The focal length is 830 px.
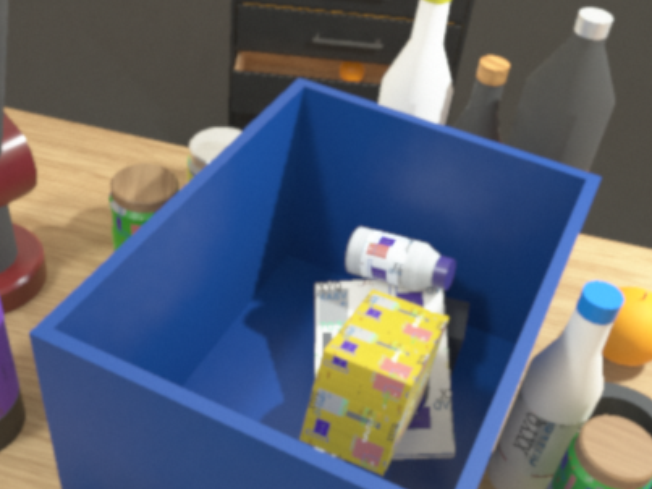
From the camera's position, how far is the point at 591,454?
60.4cm

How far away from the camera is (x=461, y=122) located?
90.8cm

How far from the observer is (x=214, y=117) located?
2.61 meters

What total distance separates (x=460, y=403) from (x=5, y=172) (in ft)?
1.60

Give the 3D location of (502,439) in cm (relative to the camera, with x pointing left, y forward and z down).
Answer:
(-15.5, 72.5, 17.1)

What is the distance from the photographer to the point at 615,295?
2.012ft

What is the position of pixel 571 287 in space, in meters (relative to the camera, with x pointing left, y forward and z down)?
(-0.284, 0.970, 0.050)

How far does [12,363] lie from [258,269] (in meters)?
0.28

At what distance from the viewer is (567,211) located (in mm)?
770

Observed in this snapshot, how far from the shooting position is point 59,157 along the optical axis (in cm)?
105.9

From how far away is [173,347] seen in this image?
743 mm

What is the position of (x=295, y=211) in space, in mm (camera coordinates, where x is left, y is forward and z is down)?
(34, 914, -36)

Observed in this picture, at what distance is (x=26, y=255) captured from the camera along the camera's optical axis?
0.87 m

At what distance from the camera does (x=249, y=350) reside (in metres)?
0.84
